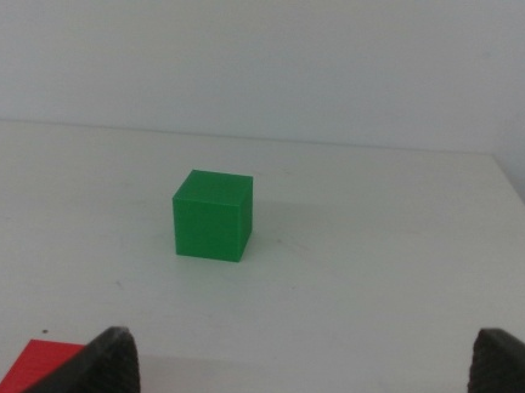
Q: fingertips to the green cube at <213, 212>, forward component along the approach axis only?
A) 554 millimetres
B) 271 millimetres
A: B
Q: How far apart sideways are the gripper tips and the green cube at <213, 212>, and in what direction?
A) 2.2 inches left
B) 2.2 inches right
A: A
